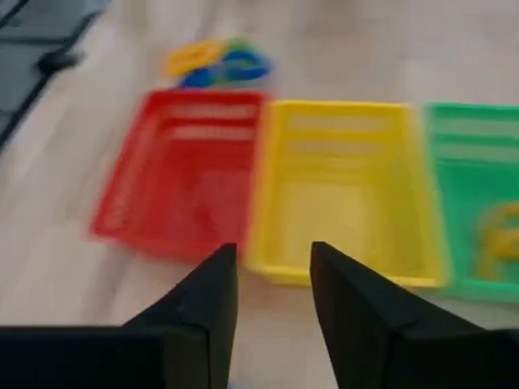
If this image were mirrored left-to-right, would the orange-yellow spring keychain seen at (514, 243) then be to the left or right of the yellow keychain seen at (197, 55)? left
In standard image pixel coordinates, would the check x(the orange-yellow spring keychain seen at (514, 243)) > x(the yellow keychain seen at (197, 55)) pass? yes
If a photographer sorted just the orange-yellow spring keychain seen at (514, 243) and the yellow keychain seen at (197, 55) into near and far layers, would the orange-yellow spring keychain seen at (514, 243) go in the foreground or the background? the foreground
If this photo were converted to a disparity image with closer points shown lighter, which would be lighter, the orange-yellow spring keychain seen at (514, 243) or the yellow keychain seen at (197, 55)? the orange-yellow spring keychain
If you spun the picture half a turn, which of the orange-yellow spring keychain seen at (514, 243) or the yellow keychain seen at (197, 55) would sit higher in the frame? the orange-yellow spring keychain
